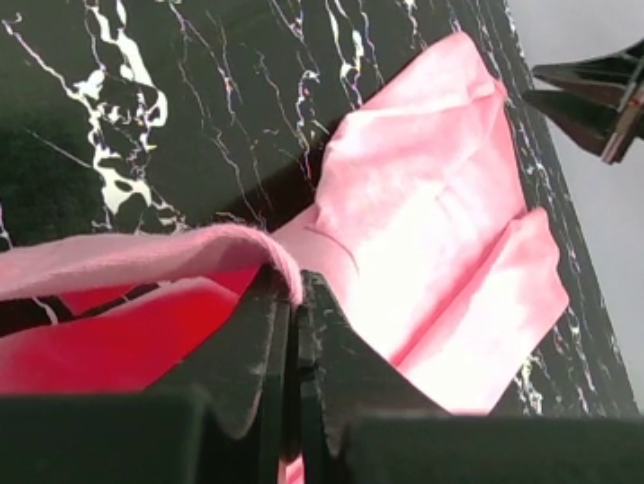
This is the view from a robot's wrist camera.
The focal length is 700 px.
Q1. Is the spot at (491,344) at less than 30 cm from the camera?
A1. Nope

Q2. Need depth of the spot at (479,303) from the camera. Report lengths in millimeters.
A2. It's roughly 541 mm from the lens.

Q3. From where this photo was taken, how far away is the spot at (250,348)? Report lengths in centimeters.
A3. Approximately 9 cm.

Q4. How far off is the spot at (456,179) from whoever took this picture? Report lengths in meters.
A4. About 0.58 m from the camera.

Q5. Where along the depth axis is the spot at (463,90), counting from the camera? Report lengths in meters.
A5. 0.62 m from the camera.

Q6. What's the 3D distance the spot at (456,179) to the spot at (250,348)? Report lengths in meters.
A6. 0.51 m

